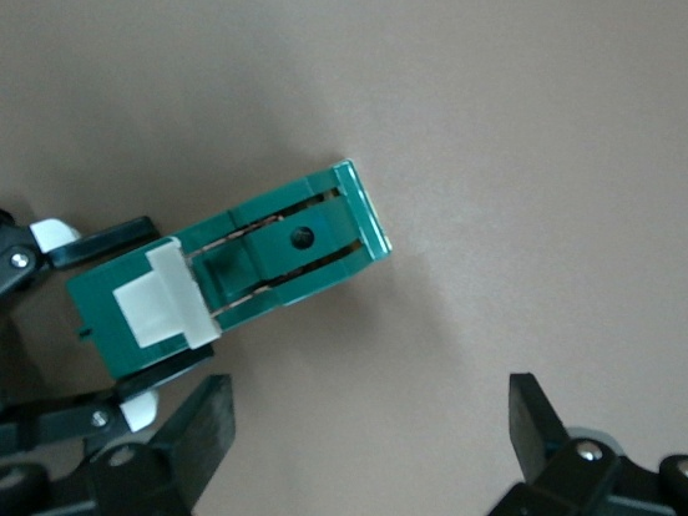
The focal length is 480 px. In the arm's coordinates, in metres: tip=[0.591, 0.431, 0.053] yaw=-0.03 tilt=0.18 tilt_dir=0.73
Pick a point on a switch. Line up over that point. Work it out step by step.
Switch: pixel (238, 273)
Spot straight below the gripper: (360, 347)
Gap right in the image ≈ -0.048 m
Gap up in the image ≈ 0.040 m
Image right, in the arm's axes = (cos(yaw), sin(yaw)) = (cos(-0.03), sin(-0.03)) = (1.000, -0.030)
Image up, in the arm's axes = (-sin(yaw), cos(yaw)) = (0.030, 1.000)
Move = gap right × image right + gap up × image up = -0.048 × (1.000, -0.030) + 0.040 × (0.030, 1.000) = (-0.047, 0.041) m
Goal = tip + move = (0.591, 0.431) + (-0.047, 0.041) = (0.544, 0.472) m
Distance to move = √((-0.047)² + 0.041²) = 0.062 m
Lined up to begin with (within 0.02 m)? 0.062 ≥ 0.02, so no
